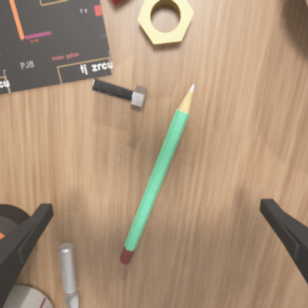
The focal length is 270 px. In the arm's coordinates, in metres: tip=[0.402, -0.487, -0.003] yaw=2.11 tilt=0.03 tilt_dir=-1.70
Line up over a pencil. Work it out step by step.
Pencil: pixel (157, 177)
Going straight down, the gripper lands at: (155, 173)
Offset right in the image: about 0.001 m
Offset up in the image: about -0.003 m
Image right, in the arm's axes = (cos(yaw), sin(yaw)) = (cos(2.11), sin(2.11)) = (-0.513, 0.858)
Image up, in the arm's axes = (-sin(yaw), cos(yaw)) = (-0.858, -0.513)
Move = offset right * image right + offset up * image up = 0.001 * (-0.513, 0.858) + (-0.003) * (-0.858, -0.513) = (0.002, 0.002) m
Target = tip + move = (0.402, -0.487) + (0.002, 0.002) = (0.404, -0.485) m
Length of the move = sqrt(0.002^2 + 0.002^2) = 0.003 m
Lined up already (within 0.02 m)? 0.003 < 0.02, so yes
